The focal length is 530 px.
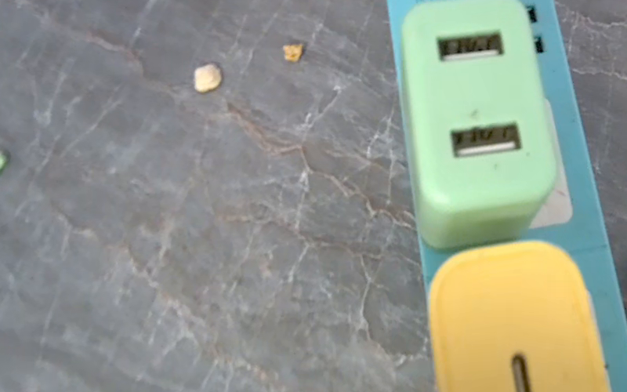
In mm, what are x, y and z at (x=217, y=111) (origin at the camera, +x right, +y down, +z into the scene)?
(-30, -27, 191)

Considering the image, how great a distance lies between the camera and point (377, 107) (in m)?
0.175

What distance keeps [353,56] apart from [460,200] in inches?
4.28

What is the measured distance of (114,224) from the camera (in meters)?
0.190

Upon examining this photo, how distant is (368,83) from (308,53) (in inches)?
0.95

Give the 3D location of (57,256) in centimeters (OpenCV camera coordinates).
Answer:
(-7.7, 1.8, 19.3)

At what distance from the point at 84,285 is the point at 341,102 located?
9.6cm

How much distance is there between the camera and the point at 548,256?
0.078 metres

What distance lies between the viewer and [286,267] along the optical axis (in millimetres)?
171

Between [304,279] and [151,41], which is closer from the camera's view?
[304,279]

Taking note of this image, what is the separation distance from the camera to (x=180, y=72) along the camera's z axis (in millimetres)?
199

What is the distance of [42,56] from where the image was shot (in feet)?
0.708

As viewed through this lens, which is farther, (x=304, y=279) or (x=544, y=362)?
(x=304, y=279)

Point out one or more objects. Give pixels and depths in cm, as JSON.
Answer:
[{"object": "rounded yellow plastic plug", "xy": [515, 390], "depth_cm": 7.5}]

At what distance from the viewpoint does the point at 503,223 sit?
0.090 metres

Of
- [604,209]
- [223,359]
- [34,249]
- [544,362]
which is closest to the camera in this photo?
[544,362]

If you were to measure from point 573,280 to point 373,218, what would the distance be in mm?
93

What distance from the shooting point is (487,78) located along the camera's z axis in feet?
0.289
